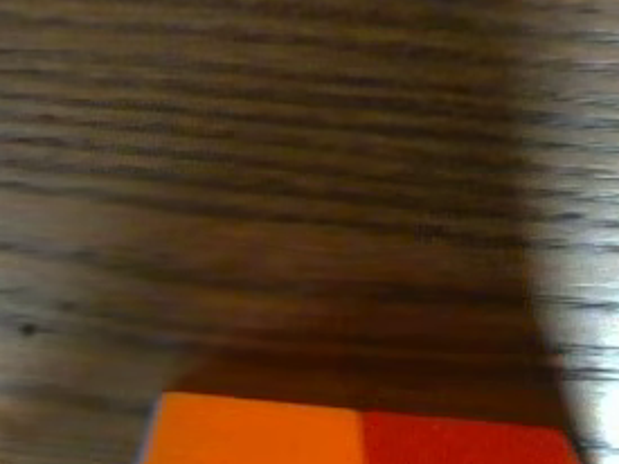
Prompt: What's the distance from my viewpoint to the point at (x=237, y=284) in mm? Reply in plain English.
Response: The z-distance from the camera to the point at (x=237, y=284) is 85 millimetres.

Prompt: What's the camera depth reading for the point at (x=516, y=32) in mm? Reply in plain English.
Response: Along the camera's viewing axis, the point at (x=516, y=32) is 76 millimetres out.

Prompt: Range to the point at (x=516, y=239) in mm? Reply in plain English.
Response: The camera is separated from the point at (x=516, y=239) by 84 millimetres.

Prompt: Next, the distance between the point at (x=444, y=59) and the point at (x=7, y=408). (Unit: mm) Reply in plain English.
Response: The vector from the point at (x=444, y=59) to the point at (x=7, y=408) has a length of 68 millimetres.

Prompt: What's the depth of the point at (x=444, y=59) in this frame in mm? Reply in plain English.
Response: The z-distance from the camera to the point at (x=444, y=59) is 76 millimetres.

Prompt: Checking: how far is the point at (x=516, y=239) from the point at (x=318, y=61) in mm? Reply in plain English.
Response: Between the point at (x=516, y=239) and the point at (x=318, y=61), the distance is 29 millimetres.

